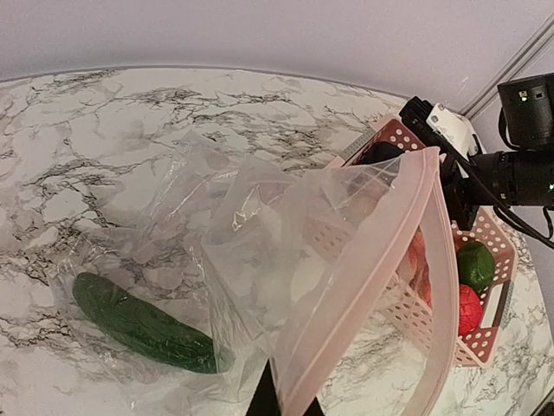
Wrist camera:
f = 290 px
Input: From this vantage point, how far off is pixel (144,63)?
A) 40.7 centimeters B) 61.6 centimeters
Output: A)
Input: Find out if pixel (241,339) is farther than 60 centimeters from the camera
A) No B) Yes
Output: A)
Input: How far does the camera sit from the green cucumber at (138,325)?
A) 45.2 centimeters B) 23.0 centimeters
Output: B)
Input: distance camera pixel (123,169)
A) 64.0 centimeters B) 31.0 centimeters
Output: B)
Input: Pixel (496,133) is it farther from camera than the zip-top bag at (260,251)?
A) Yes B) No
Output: A)
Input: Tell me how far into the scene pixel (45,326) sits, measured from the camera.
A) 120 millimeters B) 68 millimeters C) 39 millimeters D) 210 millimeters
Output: D)
